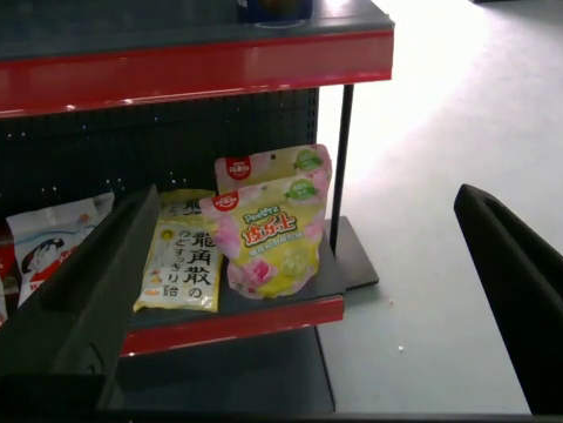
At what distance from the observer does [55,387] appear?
0.06 m

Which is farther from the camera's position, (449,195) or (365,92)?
(365,92)

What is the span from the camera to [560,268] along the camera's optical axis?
0.09 meters

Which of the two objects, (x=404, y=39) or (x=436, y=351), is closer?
(x=436, y=351)

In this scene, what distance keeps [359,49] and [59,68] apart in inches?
9.05

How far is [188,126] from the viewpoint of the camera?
717 mm

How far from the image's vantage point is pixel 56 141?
0.69 m

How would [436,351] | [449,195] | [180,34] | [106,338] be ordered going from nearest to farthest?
[106,338]
[180,34]
[436,351]
[449,195]

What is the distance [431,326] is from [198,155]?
32.90 inches

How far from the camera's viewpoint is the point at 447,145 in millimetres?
1698

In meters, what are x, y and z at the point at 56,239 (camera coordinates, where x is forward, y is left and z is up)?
(0.647, 0.378, -0.047)

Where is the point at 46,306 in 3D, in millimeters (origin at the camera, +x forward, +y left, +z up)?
(77, 47, -19)

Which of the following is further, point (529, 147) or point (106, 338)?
point (529, 147)

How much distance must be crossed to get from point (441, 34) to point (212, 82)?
2602 millimetres

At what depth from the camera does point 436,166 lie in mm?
1610

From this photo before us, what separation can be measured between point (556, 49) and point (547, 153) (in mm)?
1053

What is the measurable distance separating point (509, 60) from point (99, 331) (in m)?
2.67

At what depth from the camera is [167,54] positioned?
0.29 m

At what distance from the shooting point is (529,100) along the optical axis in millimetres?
1937

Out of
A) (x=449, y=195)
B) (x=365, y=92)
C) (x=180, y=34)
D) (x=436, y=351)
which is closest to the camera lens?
(x=180, y=34)

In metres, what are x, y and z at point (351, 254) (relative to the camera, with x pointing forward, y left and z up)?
(1.283, -0.232, -0.143)

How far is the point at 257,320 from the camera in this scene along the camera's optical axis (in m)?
0.62

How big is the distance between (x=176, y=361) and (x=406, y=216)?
0.93 m
